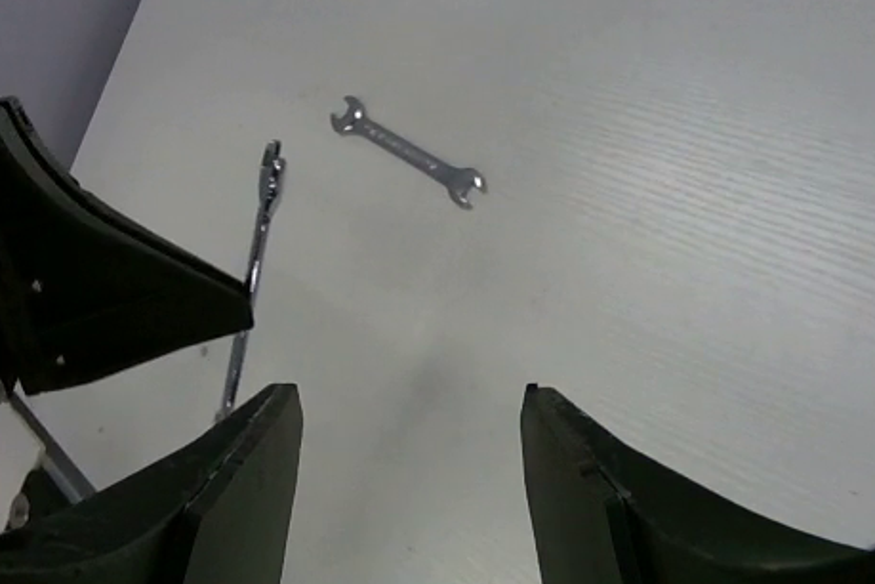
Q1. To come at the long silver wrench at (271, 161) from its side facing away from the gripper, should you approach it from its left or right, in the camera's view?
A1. left

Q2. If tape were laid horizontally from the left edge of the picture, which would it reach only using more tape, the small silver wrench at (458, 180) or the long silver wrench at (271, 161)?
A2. the small silver wrench

